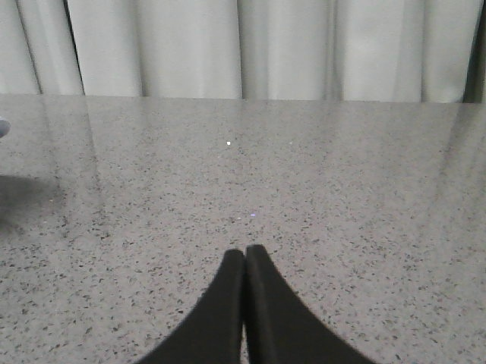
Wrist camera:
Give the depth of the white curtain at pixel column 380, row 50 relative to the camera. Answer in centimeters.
57.5
